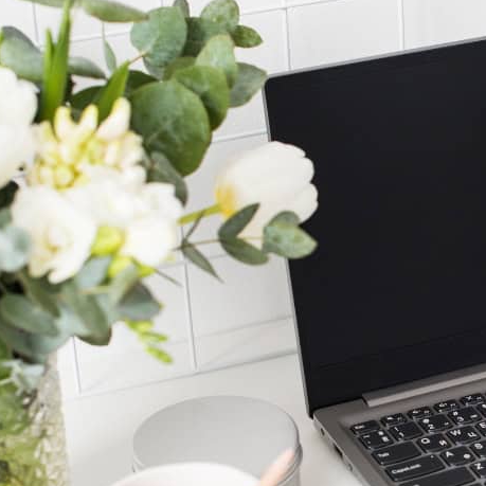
For this image, determine the depth of the spot at pixel (x=444, y=475). Report lengths in cm. Answer: roughly 123 cm
What's the spatial distance between the spot at pixel (x=186, y=84) and the tin lid at pixel (x=217, y=434)? Report lengths in cm. Answer: roughly 22 cm
please estimate depth for the tin lid at pixel (x=217, y=434)
Report lengths in cm. Answer: roughly 121 cm
Could you check which is nearer to the camera, the spot at pixel (x=186, y=84) or the spot at pixel (x=308, y=292)? Answer: the spot at pixel (x=186, y=84)
Between the spot at pixel (x=444, y=475) and the spot at pixel (x=83, y=232), what's the distance? Report lengths in cm. Answer: roughly 31 cm
Find the depth of the spot at pixel (x=83, y=232). Report lengths in cm. Answer: roughly 100 cm
